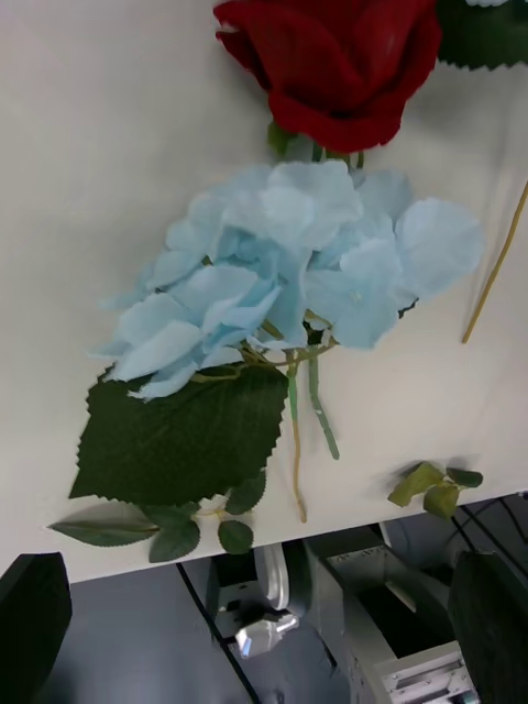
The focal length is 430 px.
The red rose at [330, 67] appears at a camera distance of 0.15 m.
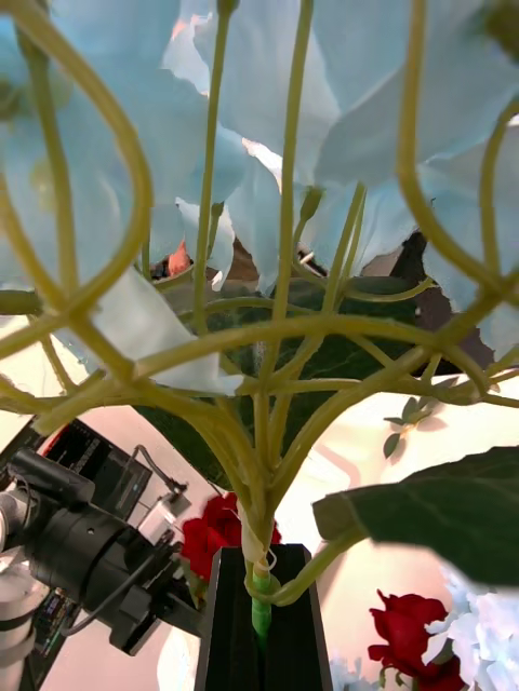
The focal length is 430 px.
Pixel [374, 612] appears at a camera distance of 0.44 m.
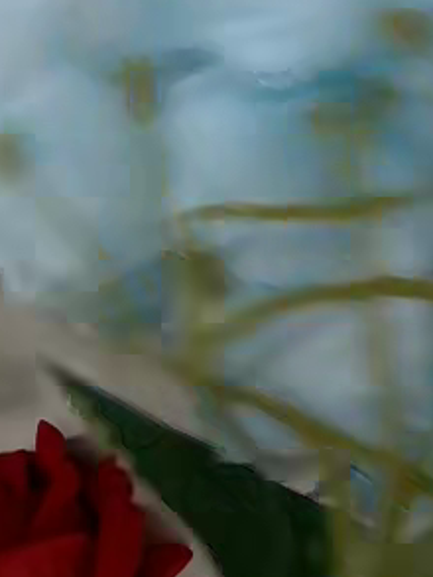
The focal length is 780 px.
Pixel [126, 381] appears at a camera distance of 0.20 m.
